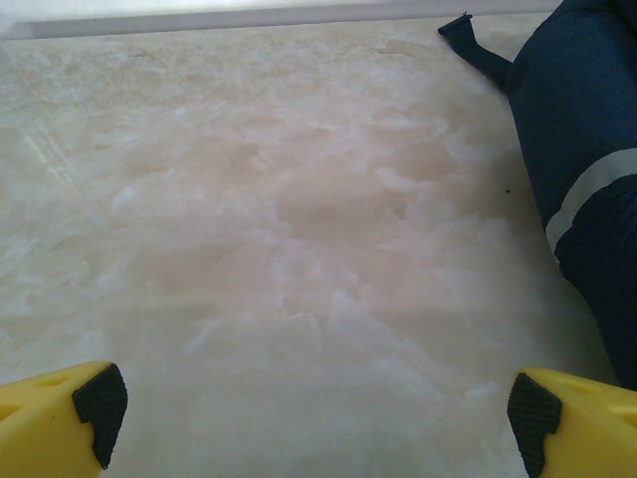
1. i need the depth for the surface at (x=218, y=396)
Answer in a sentence.
In camera coordinates, the surface at (x=218, y=396) has a depth of 15.5 cm.
2. how far away is the surface at (x=350, y=55) from the camera in this shot
Answer in a sentence.
Seen from the camera, the surface at (x=350, y=55) lies at a depth of 32.1 cm.
3. In terms of depth, which comes first from the camera: the surface at (x=322, y=163) or the surface at (x=450, y=245)? Answer in a sentence.
Measured from the camera, the closer of the surface at (x=322, y=163) and the surface at (x=450, y=245) is the surface at (x=450, y=245).
4. Order the surface at (x=247, y=72) and the surface at (x=52, y=310) by distance to the camera: which is closest? Answer in a sentence.
Of the surface at (x=247, y=72) and the surface at (x=52, y=310), the one in front from the camera's view is the surface at (x=52, y=310).
5. Estimate how far from the lens the surface at (x=590, y=21) is. Answer in a sentence.
The surface at (x=590, y=21) appears at a camera distance of 16.6 cm.
